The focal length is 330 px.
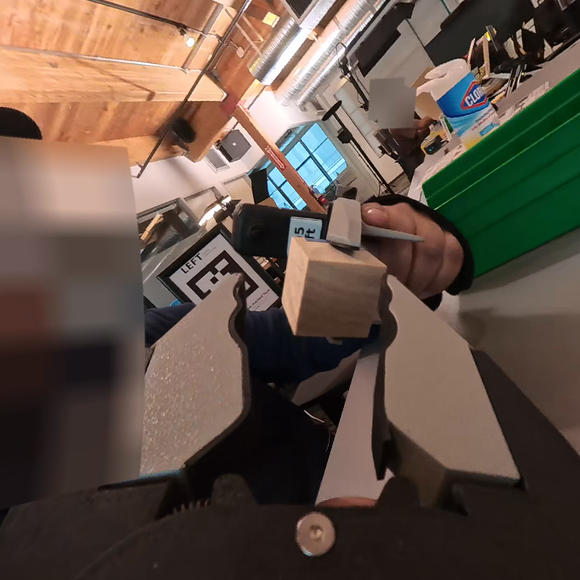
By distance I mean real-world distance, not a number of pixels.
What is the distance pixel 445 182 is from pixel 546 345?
359 mm

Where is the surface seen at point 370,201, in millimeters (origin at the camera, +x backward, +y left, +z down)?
(-284, -71, -75)

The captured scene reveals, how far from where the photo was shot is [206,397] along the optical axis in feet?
0.252

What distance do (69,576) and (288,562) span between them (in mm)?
32

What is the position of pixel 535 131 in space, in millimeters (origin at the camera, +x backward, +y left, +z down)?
(-443, -340, -217)

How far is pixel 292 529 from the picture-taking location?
0.048 m

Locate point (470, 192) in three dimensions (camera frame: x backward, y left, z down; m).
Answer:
(-0.332, -0.187, -0.099)

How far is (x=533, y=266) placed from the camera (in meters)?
0.322

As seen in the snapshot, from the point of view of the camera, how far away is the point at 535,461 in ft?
0.192

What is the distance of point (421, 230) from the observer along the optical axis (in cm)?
24.4

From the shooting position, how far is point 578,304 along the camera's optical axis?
241 millimetres

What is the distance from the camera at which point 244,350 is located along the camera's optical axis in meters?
0.098

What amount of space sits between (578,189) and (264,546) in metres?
0.400

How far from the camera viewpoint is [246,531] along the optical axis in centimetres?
4.9

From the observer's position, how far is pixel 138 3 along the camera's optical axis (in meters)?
3.391

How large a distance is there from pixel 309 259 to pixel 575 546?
0.117m
